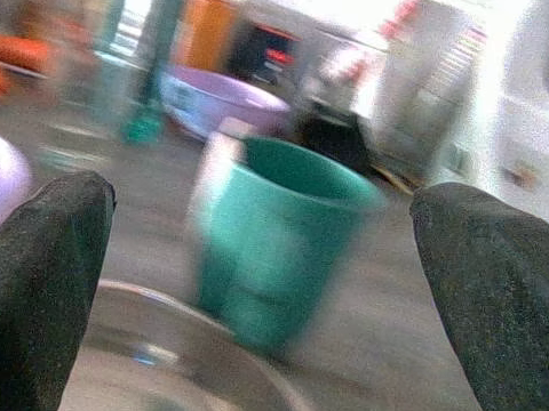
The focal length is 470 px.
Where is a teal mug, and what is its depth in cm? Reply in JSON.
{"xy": [288, 207], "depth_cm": 19.1}
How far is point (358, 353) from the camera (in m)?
0.250
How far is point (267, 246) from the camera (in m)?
0.198
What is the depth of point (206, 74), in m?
0.590
